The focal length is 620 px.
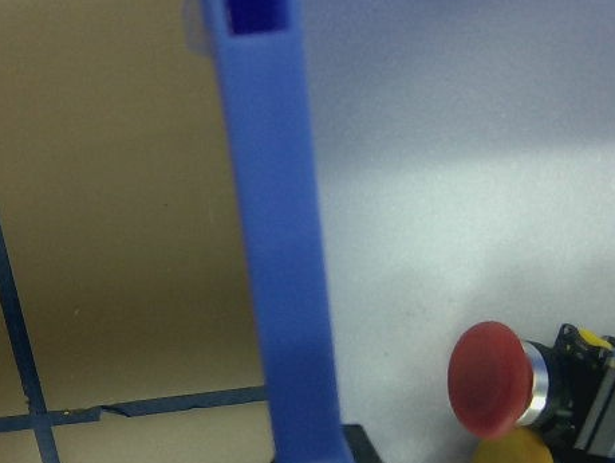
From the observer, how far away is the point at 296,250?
0.10m

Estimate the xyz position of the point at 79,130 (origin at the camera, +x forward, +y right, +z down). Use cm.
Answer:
(31.1, -11.6, -5.1)

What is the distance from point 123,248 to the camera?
0.33 metres

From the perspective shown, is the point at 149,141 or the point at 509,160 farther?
the point at 149,141

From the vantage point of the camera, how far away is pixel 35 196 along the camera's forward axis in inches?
12.51

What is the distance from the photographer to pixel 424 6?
0.26 m

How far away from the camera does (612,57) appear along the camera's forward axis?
269 mm

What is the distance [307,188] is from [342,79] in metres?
0.17

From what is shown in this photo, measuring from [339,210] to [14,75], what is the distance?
0.17m

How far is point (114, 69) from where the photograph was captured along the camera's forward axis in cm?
30.4

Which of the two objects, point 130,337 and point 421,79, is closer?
point 421,79

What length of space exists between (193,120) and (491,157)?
0.15 m

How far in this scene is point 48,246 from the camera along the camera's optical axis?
32.5 cm

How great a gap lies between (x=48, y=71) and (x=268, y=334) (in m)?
0.25

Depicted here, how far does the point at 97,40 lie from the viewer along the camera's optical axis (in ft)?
0.98

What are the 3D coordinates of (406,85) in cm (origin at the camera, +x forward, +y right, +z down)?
(26.3, 4.2, -6.1)

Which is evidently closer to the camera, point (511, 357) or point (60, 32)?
point (511, 357)

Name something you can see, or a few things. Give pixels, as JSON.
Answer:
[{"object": "red mushroom-head button", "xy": [492, 379]}]
